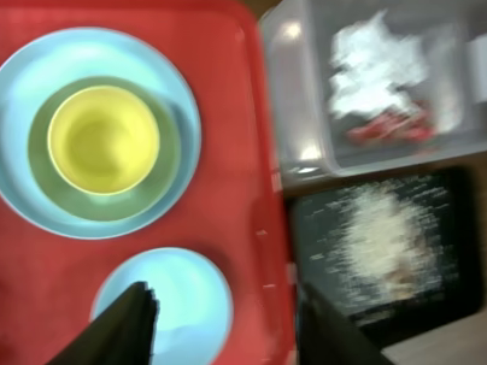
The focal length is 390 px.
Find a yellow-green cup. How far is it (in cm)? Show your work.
Location: (103, 140)
Endpoints: (48, 140), (158, 140)
Size in the image = 158 - 48 = 110 px
Real size ~ 8.1 cm
Depth = focal length * real size / size in the image = 390 * 8.1 / 110 = 28.7 cm
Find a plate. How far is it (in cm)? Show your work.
Location: (10, 90)
Endpoints: (89, 28), (89, 239)
Size in the image = 239 - 28 = 211 px
Real size ~ 18.3 cm
Depth = focal length * real size / size in the image = 390 * 18.3 / 211 = 33.8 cm
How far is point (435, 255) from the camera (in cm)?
49.2
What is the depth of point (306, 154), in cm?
36.7
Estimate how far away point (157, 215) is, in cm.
35.3
